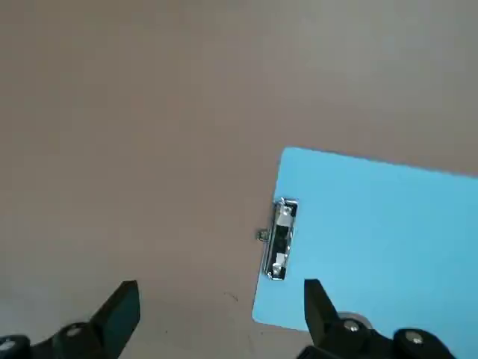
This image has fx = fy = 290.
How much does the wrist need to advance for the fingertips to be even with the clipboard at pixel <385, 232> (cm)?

18.7 centimetres

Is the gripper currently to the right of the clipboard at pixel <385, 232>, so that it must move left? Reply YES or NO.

NO

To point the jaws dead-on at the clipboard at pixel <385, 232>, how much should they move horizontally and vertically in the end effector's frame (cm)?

right: 18.2 centimetres / down: 2.9 centimetres

